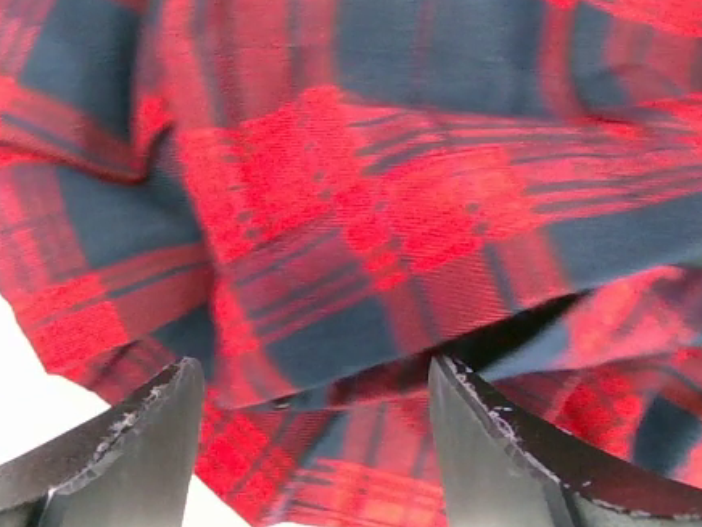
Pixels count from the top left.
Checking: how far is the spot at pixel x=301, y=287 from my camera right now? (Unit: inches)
~6.1 inches
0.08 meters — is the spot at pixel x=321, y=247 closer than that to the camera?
no
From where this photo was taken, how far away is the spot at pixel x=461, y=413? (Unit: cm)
~12.0 centimeters
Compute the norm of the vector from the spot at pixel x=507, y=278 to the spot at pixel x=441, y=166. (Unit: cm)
~3.1 centimeters
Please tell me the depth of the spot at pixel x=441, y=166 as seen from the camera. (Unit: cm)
~14.2 centimeters
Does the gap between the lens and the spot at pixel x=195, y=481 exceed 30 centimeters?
no
